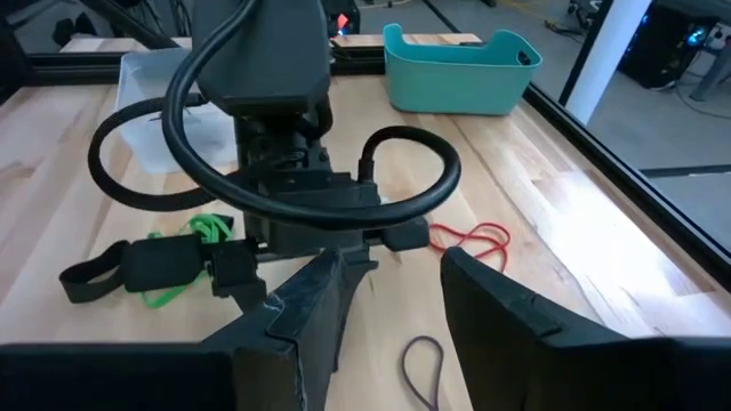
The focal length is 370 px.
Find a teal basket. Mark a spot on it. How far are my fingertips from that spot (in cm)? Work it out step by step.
Where the fingertips would meet: at (400, 265), depth ≈ 10.9 cm
Teal basket: at (448, 79), depth ≈ 47.1 cm
Ahead = object depth - fingertip depth = 47.1 - 10.9 = 36.2 cm
Right of the fingertips ≈ 9.7 cm
Down from the fingertips ≈ -17.4 cm
Distance = √(ahead² + right² + down²) = √(36.2² + 9.7² + (-17.4)²) = 41.3 cm
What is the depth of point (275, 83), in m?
0.16
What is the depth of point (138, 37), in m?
0.50
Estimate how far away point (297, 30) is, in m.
0.16
